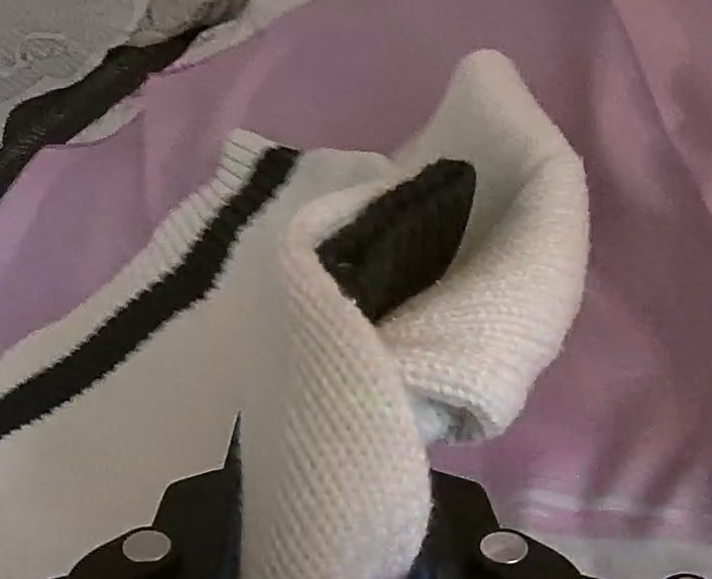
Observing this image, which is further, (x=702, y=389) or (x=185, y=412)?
(x=185, y=412)

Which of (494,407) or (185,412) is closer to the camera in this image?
(494,407)

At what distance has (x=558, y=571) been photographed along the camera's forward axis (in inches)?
2.94

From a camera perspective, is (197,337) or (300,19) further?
(300,19)

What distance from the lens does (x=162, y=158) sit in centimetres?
31.3

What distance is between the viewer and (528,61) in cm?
22.0

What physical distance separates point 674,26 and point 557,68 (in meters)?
0.048

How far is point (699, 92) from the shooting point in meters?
0.173

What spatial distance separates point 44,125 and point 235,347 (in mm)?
416

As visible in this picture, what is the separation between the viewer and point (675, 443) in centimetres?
12.5

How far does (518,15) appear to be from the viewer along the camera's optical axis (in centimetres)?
23.2

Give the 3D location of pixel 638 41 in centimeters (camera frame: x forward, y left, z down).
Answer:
(19.1, -10.0, -8.6)

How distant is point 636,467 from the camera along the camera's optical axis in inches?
5.00

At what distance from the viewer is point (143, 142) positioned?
325 millimetres

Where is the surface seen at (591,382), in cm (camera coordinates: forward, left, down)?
(14.6, -5.8, 2.3)

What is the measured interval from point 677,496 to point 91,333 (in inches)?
9.33

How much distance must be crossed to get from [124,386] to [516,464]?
0.158 metres

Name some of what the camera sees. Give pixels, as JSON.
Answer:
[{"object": "black cuff", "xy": [408, 233]}]
